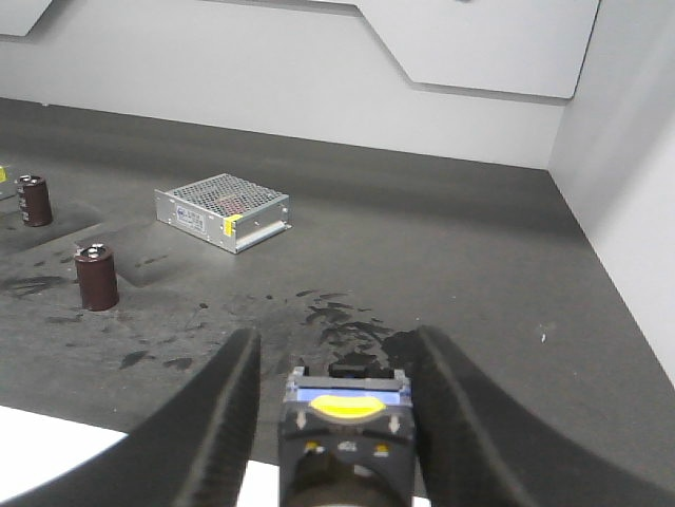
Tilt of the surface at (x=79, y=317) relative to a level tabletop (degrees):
0°
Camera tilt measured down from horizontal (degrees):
28°
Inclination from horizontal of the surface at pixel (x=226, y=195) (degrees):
2°
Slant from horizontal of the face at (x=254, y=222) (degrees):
87°
